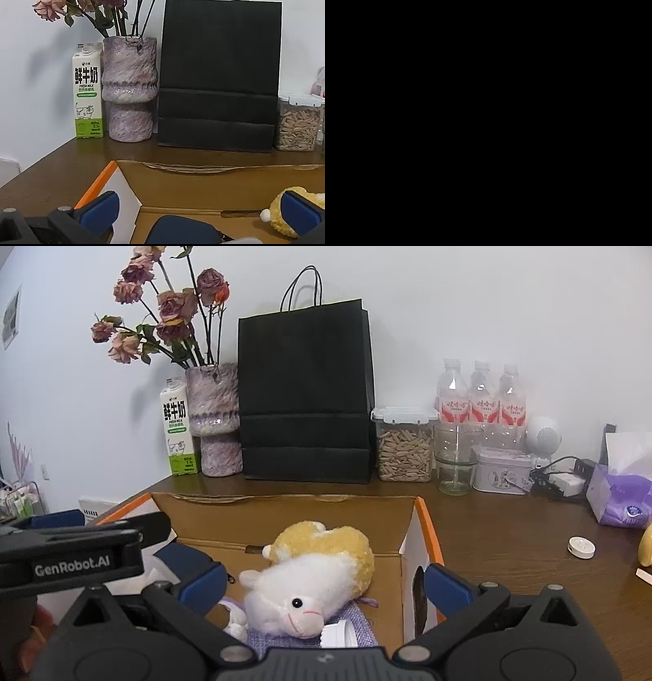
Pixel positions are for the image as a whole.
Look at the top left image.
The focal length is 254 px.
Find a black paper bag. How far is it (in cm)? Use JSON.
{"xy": [219, 73], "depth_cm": 53.0}
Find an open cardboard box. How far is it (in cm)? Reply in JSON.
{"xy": [236, 185], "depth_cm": 31.1}
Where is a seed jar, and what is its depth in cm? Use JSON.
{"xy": [298, 124], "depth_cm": 54.5}
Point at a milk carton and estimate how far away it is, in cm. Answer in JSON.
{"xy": [88, 93], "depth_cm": 57.5}
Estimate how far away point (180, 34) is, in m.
0.519
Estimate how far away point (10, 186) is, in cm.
33.5
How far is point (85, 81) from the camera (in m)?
0.567
